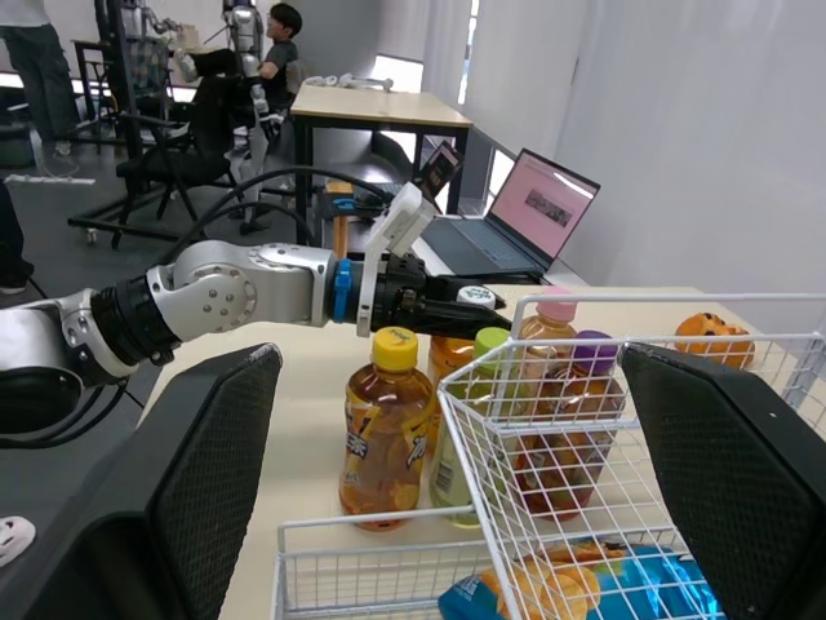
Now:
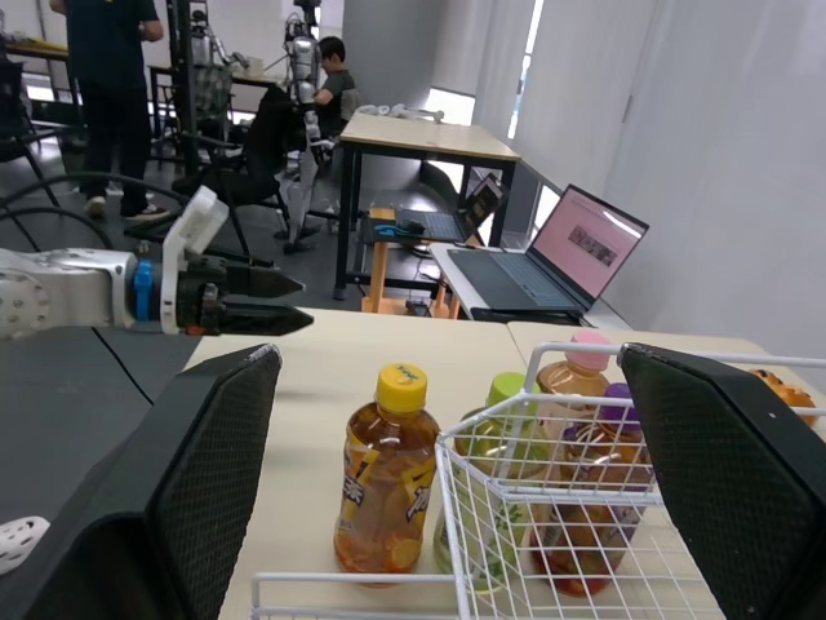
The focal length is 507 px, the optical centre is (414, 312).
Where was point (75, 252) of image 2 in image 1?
moved
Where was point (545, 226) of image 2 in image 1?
[501, 191]
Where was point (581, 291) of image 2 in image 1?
[539, 252]
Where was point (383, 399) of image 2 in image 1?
[380, 360]
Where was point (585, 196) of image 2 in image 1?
[538, 160]
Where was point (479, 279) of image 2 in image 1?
[442, 247]
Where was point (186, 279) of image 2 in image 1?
moved
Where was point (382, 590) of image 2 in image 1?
[388, 533]
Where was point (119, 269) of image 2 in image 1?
moved
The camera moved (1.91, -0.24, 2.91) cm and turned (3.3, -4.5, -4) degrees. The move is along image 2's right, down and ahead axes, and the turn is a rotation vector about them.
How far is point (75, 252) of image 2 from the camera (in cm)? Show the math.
Same point in image 1: it moved, so can't triangulate
Estimated depth ~ 37.9 cm
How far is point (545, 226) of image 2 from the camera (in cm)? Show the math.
Same point in image 1: (501, 191)
Lens distortion: small
With the camera's turn undone = (501, 191) rotated by (-3.3, 4.5, 4) degrees = (549, 227)
Disparity in x = 549 - 545 = 4 px, too small to triangulate
Estimated depth ~ 126.1 cm
